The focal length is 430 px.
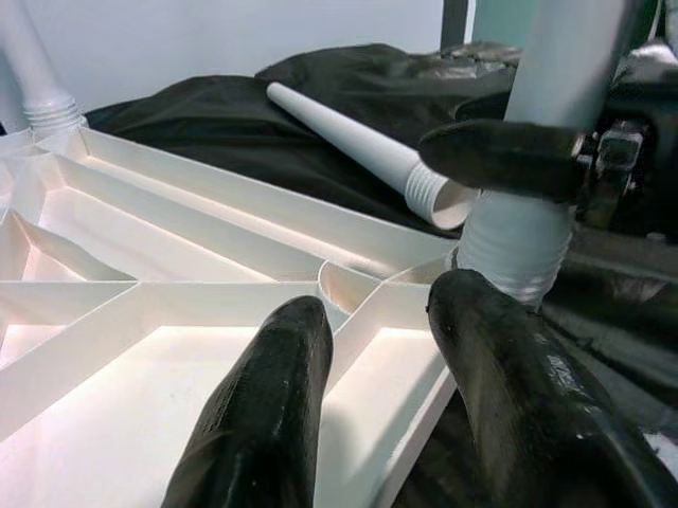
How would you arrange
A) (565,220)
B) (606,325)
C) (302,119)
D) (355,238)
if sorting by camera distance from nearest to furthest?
1. (565,220)
2. (606,325)
3. (355,238)
4. (302,119)

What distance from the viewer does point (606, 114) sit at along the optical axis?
0.474ft

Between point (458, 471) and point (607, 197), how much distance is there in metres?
0.116

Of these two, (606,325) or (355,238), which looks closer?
(606,325)

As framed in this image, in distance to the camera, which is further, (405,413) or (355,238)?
(355,238)

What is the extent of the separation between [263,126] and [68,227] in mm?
213

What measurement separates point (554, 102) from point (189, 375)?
188mm

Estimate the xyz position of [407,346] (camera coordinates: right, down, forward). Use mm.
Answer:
(30, 41, 193)

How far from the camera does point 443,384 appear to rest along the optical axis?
16.7 centimetres

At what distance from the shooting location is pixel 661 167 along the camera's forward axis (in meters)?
0.133

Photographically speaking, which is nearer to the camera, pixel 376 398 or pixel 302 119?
pixel 376 398

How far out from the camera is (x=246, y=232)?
253mm

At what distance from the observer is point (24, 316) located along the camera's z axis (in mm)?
217

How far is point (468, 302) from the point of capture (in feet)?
0.276

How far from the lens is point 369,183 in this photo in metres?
0.345

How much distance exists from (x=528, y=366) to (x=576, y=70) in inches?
4.91

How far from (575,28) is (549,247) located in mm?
83

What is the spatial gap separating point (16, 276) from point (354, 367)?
20.6cm

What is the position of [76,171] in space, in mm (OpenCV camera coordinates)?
(-210, -68, 332)

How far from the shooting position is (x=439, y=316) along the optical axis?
0.095 m

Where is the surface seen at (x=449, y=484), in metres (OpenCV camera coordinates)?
(0.042, 0.087, 0.160)

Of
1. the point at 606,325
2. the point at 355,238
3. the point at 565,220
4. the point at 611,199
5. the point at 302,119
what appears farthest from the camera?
the point at 302,119

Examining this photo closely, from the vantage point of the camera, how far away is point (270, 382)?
0.065 m
